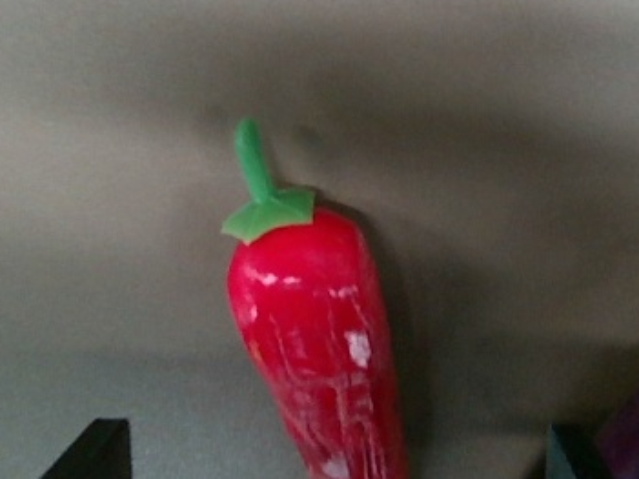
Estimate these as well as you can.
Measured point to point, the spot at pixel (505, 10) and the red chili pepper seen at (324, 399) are 89 mm apart.
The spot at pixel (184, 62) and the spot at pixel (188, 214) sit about 34 mm from each other.
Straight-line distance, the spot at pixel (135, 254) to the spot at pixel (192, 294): 16 mm.
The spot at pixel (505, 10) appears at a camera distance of 135 mm.
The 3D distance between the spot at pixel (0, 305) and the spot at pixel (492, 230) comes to 115 mm.
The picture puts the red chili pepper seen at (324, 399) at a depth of 153 mm.
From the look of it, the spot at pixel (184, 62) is 145 mm from the camera.
